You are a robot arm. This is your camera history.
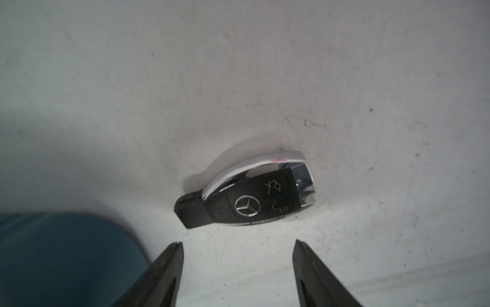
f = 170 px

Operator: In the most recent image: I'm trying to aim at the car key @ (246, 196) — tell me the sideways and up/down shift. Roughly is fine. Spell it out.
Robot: right: three millimetres, then up: thirty-two millimetres
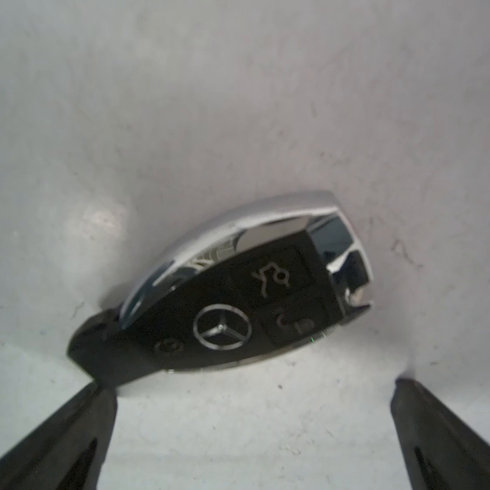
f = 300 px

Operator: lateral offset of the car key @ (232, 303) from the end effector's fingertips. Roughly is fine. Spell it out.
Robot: left: six millimetres
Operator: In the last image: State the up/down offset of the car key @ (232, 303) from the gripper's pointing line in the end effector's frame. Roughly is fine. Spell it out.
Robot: up: forty-one millimetres
